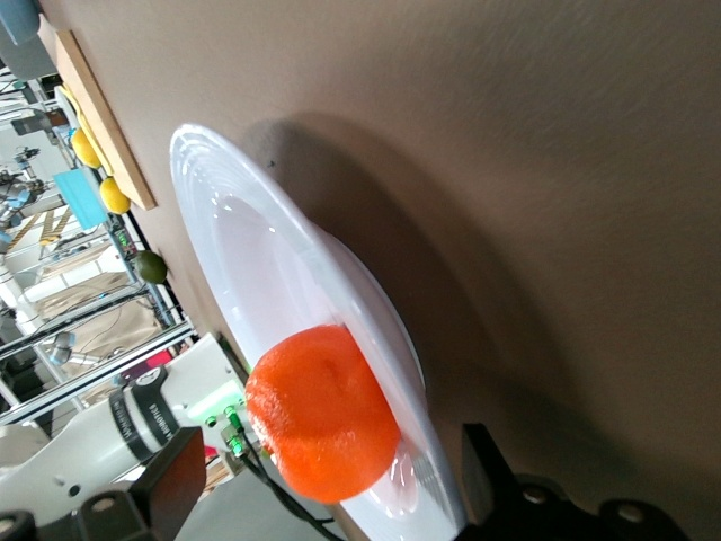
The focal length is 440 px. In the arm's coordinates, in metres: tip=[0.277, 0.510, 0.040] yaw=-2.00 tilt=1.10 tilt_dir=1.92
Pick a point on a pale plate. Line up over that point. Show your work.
Pale plate: at (282, 276)
Spot straight below the gripper: (347, 421)
Gap right in the image ≈ -0.095 m
Gap up in the image ≈ -0.013 m (measured parallel to the ground, though from here the point appears above the landing spot)
Image right, in the arm's axes = (cos(yaw), sin(yaw)) = (cos(-2.00), sin(-2.00)) = (-0.416, -0.909)
Image up, in the arm's axes = (-sin(yaw), cos(yaw)) = (0.909, -0.416)
Move = gap right * image right + gap up * image up = -0.095 * (-0.416, -0.909) + (-0.013) * (0.909, -0.416) = (0.028, 0.092) m
Target = tip + move = (0.277, 0.510) + (0.028, 0.092) = (0.305, 0.602) m
Length of the move = sqrt(0.028^2 + 0.092^2) = 0.096 m
Lined up already (within 0.02 m)? 0.096 >= 0.02, so no
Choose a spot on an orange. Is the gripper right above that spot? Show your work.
Orange: at (319, 411)
Spot straight below the gripper: (347, 421)
Gap right in the image ≈ -0.010 m
Gap up in the image ≈ 0.000 m
Image right, in the arm's axes = (cos(yaw), sin(yaw)) = (cos(-2.00), sin(-2.00)) = (-0.416, -0.909)
Image up, in the arm's axes = (-sin(yaw), cos(yaw)) = (0.909, -0.416)
Move = gap right * image right + gap up * image up = -0.010 * (-0.416, -0.909) + 0.000 * (0.909, -0.416) = (0.004, 0.009) m
Target = tip + move = (0.277, 0.510) + (0.004, 0.009) = (0.281, 0.519) m
Length of the move = sqrt(0.004^2 + 0.009^2) = 0.010 m
Lined up (within 0.02 m)? 0.010 < 0.02, so yes
